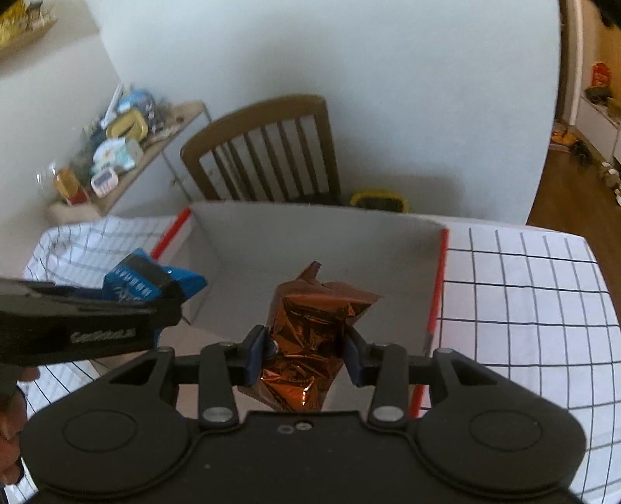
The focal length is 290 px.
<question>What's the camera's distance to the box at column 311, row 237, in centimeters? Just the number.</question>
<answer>27.9</answer>
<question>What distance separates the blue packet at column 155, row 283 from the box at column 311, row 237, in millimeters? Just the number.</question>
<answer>154</answer>
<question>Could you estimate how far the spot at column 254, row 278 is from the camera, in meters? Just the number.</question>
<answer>0.357</answer>
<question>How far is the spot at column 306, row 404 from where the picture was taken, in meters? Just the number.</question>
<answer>0.121</answer>
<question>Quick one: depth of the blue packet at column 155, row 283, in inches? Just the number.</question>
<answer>6.8</answer>
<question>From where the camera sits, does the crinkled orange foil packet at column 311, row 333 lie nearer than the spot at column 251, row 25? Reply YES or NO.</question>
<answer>YES</answer>
